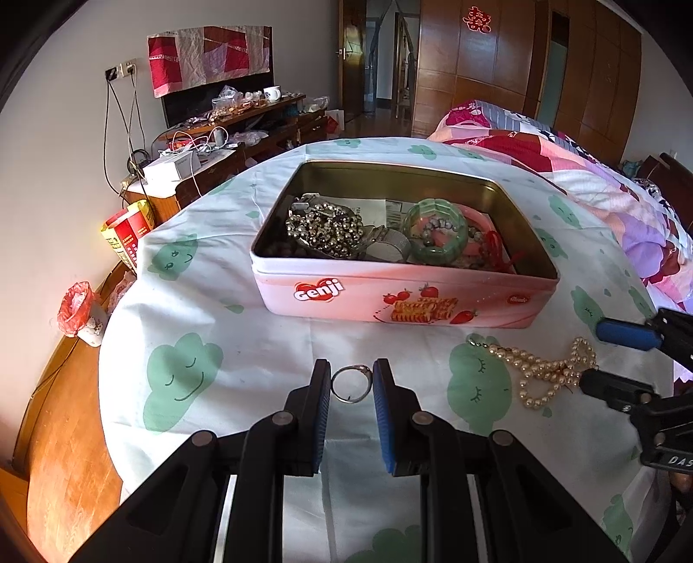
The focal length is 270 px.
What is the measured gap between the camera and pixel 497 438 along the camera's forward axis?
64 millimetres

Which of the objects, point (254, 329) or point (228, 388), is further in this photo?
point (254, 329)

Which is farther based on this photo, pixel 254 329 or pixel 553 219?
pixel 553 219

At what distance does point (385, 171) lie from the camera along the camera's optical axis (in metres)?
0.237

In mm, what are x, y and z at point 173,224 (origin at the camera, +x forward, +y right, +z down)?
(232, -187, -79)

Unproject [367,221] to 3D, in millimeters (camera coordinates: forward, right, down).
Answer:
(241, 17, -72)

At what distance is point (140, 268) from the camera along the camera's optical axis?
17.7 centimetres

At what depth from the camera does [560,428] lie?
0.111 m

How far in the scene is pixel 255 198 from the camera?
25.9cm

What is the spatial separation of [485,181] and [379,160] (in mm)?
163

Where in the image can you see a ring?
[352,385]

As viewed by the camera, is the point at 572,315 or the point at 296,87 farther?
the point at 296,87

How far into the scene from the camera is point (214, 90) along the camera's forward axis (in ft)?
3.190

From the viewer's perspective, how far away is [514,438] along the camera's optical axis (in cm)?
6.3

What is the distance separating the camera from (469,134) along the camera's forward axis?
74.8cm

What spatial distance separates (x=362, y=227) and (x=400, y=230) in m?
0.057

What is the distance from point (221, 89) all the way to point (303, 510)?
67.01 inches

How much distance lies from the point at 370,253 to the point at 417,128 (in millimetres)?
3149
